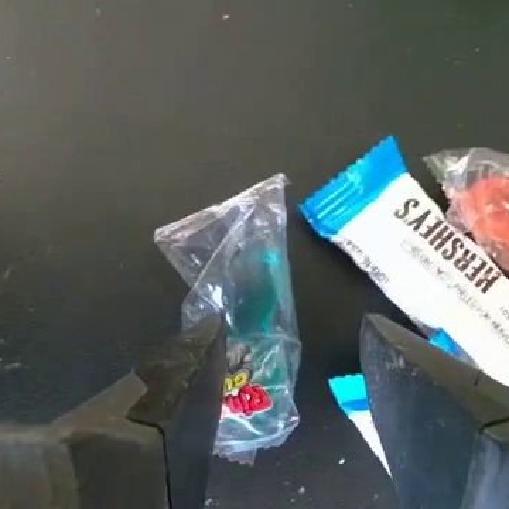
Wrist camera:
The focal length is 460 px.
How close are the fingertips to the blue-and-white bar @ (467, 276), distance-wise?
The gap between the jaw tips and the blue-and-white bar @ (467, 276) is about 45 millimetres.
